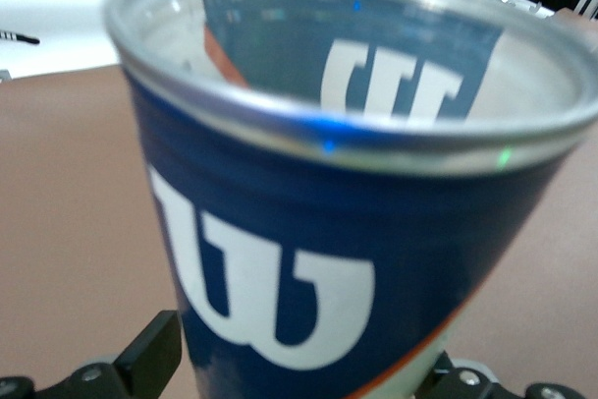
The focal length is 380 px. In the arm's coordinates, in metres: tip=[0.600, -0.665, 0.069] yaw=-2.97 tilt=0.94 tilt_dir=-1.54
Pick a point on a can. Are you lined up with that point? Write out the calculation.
Can: at (324, 248)
Going straight down, the gripper lands at: (293, 335)
Offset right in the image ≈ -0.003 m
Offset up in the image ≈ -0.022 m, ignoring height (the point only appears above the landing spot because of the viewpoint)
Image right, in the arm's axes = (cos(yaw), sin(yaw)) = (cos(-2.97), sin(-2.97)) = (-0.985, -0.171)
Image up, in the arm's axes = (-sin(yaw), cos(yaw)) = (0.171, -0.985)
Move = offset right × image right + offset up × image up = -0.003 × (-0.985, -0.171) + (-0.022) × (0.171, -0.985) = (-0.001, 0.022) m
New position = tip + move = (0.600, -0.665) + (-0.001, 0.022) = (0.599, -0.643) m
Length of the move = √((-0.001)² + 0.022²) = 0.022 m
Lined up (within 0.02 m)? 0.022 ≥ 0.02, so no
